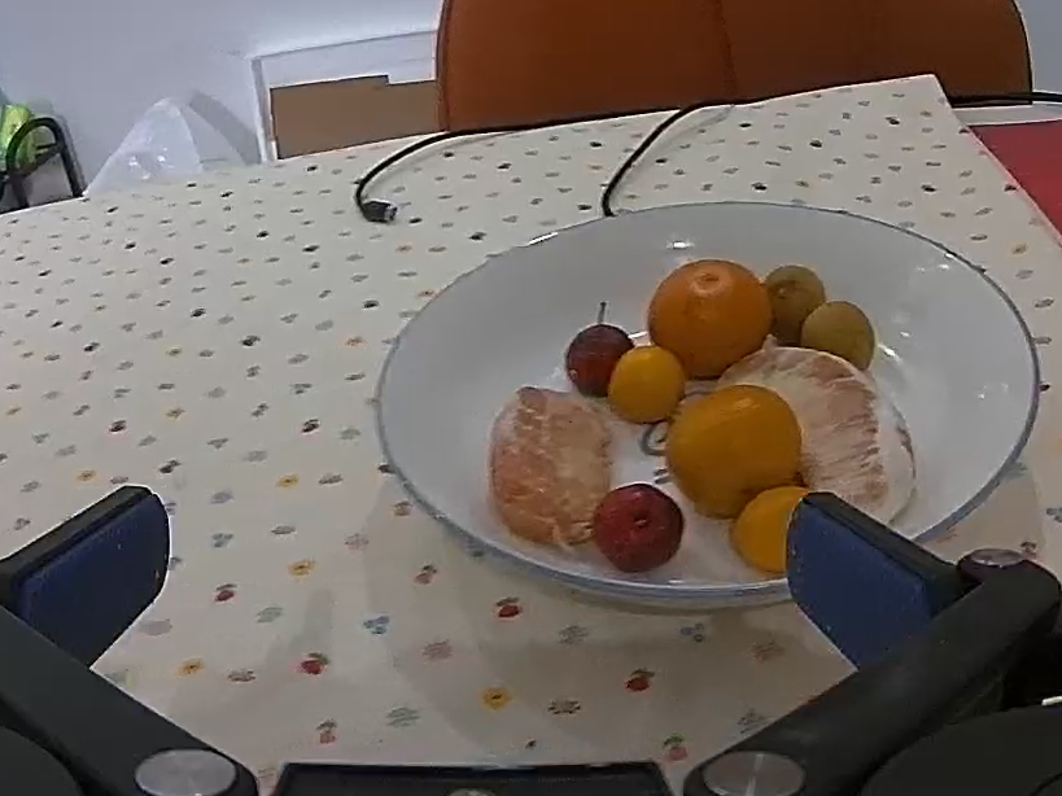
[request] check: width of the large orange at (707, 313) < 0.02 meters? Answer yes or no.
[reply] no
